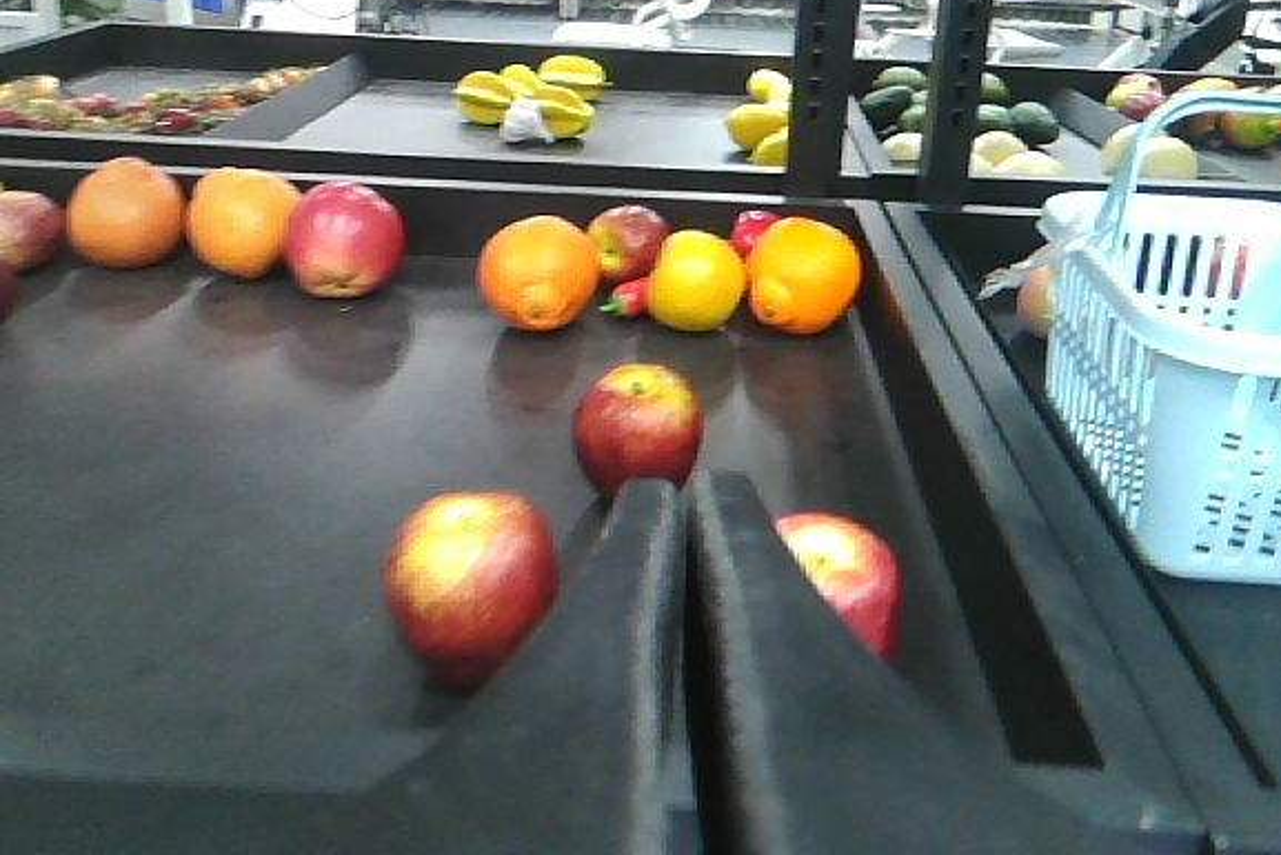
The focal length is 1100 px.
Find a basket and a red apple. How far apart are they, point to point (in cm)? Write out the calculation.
Basket: at (1235, 345), depth: about 52.3 cm
Red apple: at (851, 565), depth: about 48.0 cm
Difference in the image plane: about 20.9 cm
Depth difference = 52.3 - 48.0 = 4.3 cm
Total distance = sqrt(difference in the image plane^2 + depth difference^2) = sqrt(20.9^2 + 4.3^2) = 21.3 cm
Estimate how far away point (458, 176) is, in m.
1.133
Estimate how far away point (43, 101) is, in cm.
144.3
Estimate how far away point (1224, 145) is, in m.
1.614
